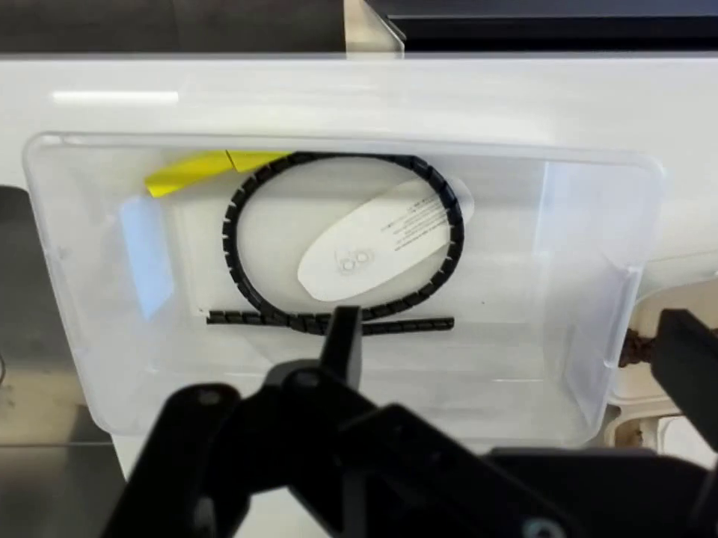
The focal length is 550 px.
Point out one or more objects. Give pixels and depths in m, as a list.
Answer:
- black coil [229, 232]: 0.416 m
- white oval paper [380, 243]: 0.417 m

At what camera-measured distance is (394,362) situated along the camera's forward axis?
18.44 inches

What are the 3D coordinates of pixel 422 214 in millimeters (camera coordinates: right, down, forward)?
(48, -40, 404)

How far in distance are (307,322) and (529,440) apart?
23.9 cm

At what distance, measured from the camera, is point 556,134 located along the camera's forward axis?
391 millimetres

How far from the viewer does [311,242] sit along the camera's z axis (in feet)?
1.392

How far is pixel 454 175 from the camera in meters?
0.390

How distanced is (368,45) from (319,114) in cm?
6.9

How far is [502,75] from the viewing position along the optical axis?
1.238 ft

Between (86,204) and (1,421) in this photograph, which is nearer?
(86,204)

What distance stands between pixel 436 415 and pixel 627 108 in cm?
29.9

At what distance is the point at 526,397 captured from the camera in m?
0.477

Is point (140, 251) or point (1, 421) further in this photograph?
point (1, 421)

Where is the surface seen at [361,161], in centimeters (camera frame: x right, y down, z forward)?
(0.2, -7.7, 39.3)

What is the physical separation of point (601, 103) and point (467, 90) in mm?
97

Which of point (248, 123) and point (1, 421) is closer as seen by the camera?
point (248, 123)

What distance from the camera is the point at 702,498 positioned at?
7.1 cm

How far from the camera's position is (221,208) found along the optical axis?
41.8cm
